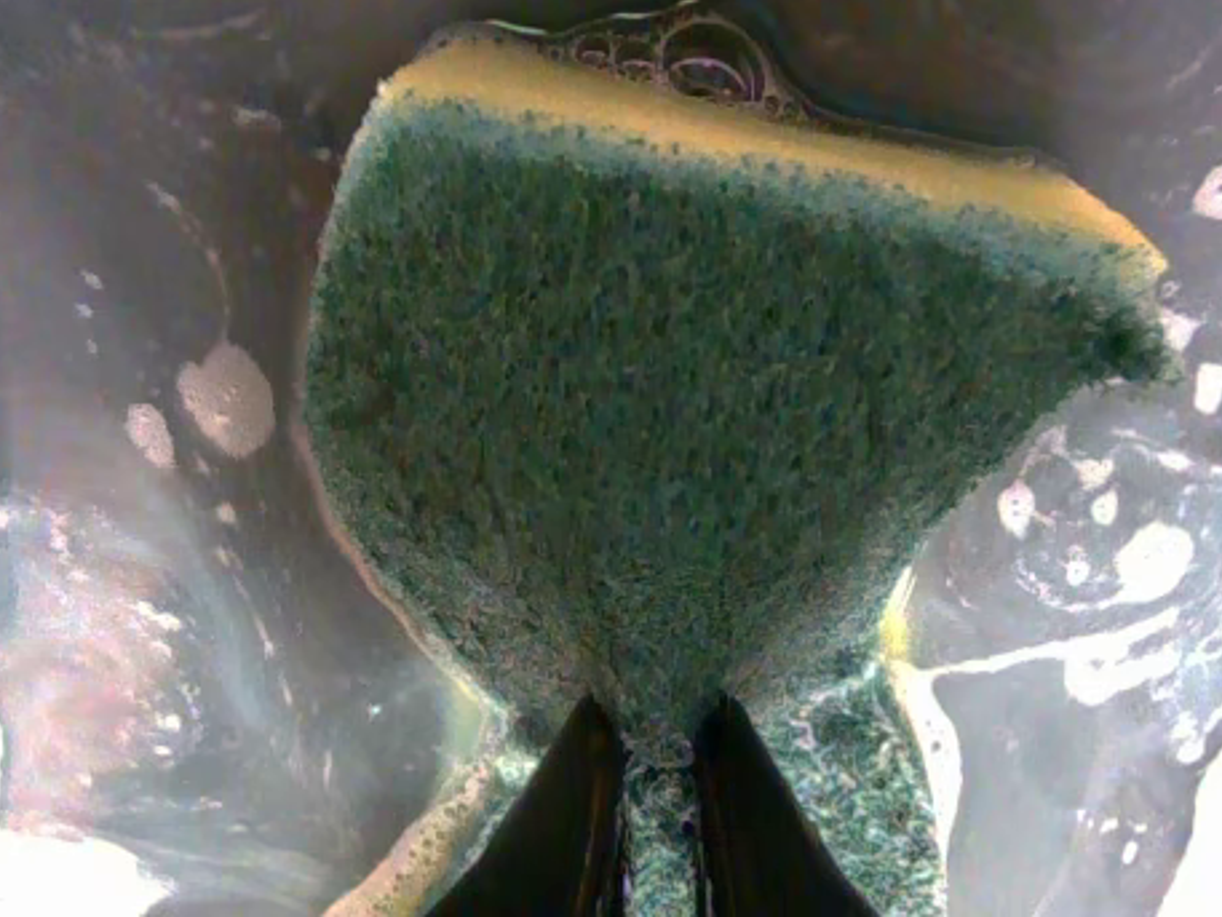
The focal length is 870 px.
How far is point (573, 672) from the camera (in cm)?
8.8
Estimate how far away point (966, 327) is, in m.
0.08
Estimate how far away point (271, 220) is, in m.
0.08
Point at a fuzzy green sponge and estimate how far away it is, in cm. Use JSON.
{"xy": [699, 327], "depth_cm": 7.6}
